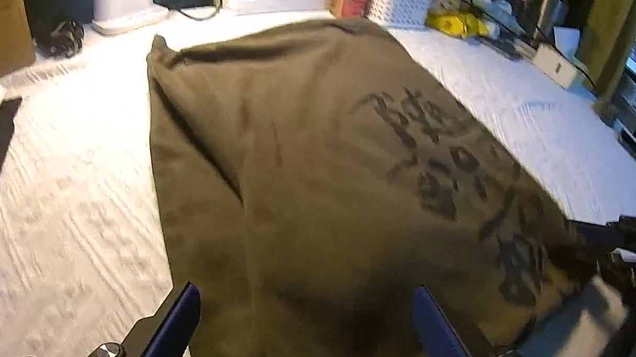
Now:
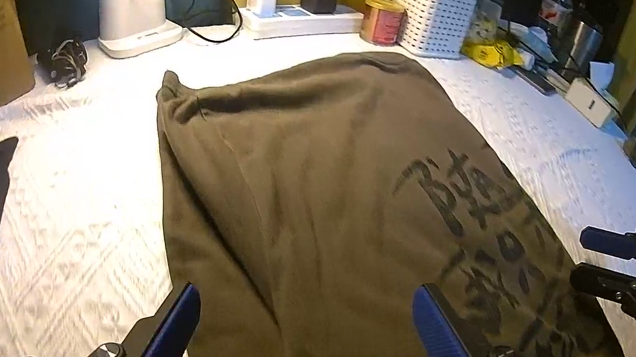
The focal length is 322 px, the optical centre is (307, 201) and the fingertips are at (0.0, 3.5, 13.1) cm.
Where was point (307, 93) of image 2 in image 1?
[277, 48]
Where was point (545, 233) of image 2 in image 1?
[499, 152]
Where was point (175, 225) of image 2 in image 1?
[160, 137]
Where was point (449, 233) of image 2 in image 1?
[402, 144]
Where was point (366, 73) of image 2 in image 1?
[330, 33]
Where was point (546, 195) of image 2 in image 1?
[505, 131]
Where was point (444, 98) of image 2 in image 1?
[403, 52]
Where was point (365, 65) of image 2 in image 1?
[329, 27]
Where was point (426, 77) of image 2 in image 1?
[386, 36]
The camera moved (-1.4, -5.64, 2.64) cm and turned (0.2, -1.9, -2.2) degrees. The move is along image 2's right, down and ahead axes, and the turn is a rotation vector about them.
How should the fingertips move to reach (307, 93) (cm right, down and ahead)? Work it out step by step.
Match in image 1: (277, 48)
Lens distortion: too large to triangulate
Depth by eye ≈ 25.6 cm
Right of the camera ≈ 0.0 cm
Down from the camera ≈ -8.9 cm
From the fingertips = (right, down, depth) − fingertips = (0.0, -8.9, 25.6) − (0.0, 3.5, 13.1) = (0.0, -12.4, 12.5) cm
Would the fingertips close on that exact spot? no
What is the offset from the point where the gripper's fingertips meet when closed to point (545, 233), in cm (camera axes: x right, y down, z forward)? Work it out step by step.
Match in image 1: (499, 152)
Lens distortion: too large to triangulate
Depth by eye ≈ 19.2 cm
Right of the camera ≈ 17.8 cm
Down from the camera ≈ 2.4 cm
From the fingertips = (right, down, depth) − fingertips = (17.8, 2.4, 19.2) − (0.0, 3.5, 13.1) = (17.8, -1.1, 6.1) cm
Would the fingertips close on that exact spot? no
